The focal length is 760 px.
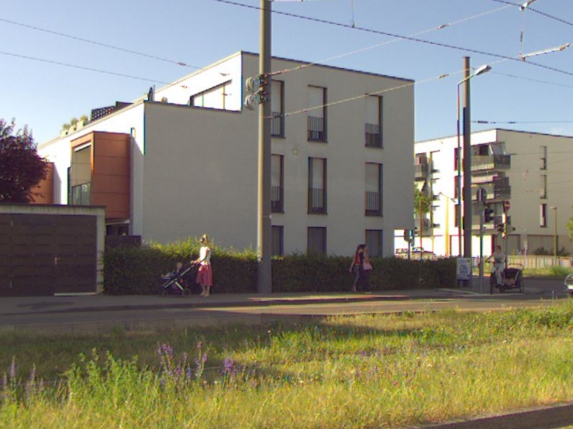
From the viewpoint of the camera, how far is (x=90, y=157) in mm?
27705

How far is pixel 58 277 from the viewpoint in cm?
2197

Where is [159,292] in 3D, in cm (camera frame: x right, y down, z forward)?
(-377, 222, 2226)

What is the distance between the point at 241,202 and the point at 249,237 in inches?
53.2

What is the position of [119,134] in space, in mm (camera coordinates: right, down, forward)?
(-6320, -2921, 28414)

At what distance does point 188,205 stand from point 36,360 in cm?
2002

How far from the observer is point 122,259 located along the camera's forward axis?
2292 centimetres

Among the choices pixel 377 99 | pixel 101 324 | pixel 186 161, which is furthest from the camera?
pixel 377 99

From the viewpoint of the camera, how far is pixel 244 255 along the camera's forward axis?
84.2 feet

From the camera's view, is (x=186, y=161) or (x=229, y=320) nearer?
(x=229, y=320)

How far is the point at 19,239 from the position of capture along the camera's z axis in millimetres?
21434

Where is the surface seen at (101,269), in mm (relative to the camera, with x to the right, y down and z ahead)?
(-5592, 1593, 22665)

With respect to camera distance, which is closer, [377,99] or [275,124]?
[275,124]

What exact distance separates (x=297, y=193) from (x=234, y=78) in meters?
5.20

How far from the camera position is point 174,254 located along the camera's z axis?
23.9 meters

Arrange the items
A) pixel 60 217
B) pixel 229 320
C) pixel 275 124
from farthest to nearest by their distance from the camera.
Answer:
pixel 275 124 → pixel 60 217 → pixel 229 320

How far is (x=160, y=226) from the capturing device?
27962 millimetres

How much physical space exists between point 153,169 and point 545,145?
6359 centimetres

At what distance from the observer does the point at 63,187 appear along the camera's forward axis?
35.7 m

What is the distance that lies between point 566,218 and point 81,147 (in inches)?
2088

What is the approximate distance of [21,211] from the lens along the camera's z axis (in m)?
21.5

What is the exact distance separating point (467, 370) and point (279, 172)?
2393 centimetres

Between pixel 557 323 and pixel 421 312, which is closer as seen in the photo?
pixel 557 323
